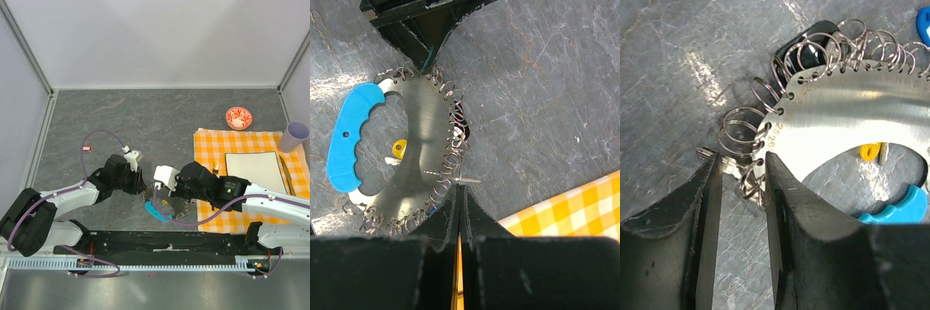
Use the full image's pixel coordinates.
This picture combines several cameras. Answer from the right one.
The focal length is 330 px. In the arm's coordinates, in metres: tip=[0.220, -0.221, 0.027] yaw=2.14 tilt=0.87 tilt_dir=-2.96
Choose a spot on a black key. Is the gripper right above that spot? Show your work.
Black key: pixel (808, 51)
Going straight down, the gripper lands at: (728, 152)
Error right in the image ≈ 0.044 m
Error up in the image ≈ 0.052 m
Image right, in the arm's axes = (cos(yaw), sin(yaw)) = (cos(2.14), sin(2.14)) = (-0.539, 0.842)
Image up, in the arm's axes = (-sin(yaw), cos(yaw)) = (-0.842, -0.539)
Move = error right × image right + error up × image up = 0.044 × (-0.539, 0.842) + 0.052 × (-0.842, -0.539) = (-0.068, 0.009) m
Goal = tip + move = (0.220, -0.221) + (-0.068, 0.009) = (0.152, -0.212) m
Length of the move = √((-0.068)² + 0.009²) = 0.069 m
Lined up (within 0.02 m)? 0.069 ≥ 0.02, so no
